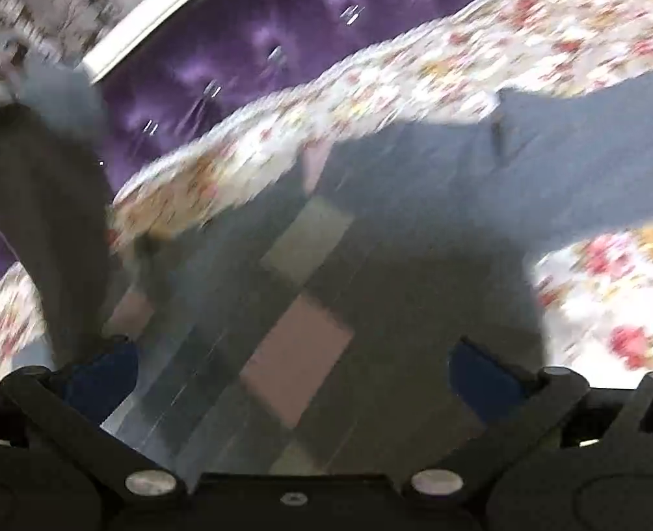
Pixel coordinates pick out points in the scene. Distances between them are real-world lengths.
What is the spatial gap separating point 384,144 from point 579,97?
144mm

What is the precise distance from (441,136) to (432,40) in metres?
0.167

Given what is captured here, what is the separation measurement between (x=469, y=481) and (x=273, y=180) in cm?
35.8

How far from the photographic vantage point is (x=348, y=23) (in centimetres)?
47.8

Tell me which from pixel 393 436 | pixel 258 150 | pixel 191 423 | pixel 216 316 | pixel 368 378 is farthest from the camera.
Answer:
pixel 258 150

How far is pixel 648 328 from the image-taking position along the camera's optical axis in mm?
178

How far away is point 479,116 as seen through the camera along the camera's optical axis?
1.064 ft

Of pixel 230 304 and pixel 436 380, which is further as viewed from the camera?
pixel 230 304

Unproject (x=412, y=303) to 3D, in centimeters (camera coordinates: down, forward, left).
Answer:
(1.9, 24.1, -4.3)

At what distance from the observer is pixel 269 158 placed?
0.433 meters

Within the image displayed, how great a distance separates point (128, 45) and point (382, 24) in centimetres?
29.4

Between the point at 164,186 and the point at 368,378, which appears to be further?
the point at 164,186

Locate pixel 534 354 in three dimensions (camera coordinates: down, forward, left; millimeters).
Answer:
(39, 194, -90)

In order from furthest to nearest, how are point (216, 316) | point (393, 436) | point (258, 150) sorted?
point (258, 150) → point (216, 316) → point (393, 436)

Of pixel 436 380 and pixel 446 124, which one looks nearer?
pixel 436 380

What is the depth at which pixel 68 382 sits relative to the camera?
90 millimetres

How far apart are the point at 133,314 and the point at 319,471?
22.2 centimetres

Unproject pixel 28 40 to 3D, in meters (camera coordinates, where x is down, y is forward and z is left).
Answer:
(-0.300, 0.513, 0.400)

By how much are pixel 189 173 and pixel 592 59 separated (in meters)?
0.383

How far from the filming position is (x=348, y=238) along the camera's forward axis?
298 millimetres

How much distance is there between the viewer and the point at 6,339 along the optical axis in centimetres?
45.6

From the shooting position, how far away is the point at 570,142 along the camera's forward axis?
250 millimetres

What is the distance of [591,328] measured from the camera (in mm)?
192
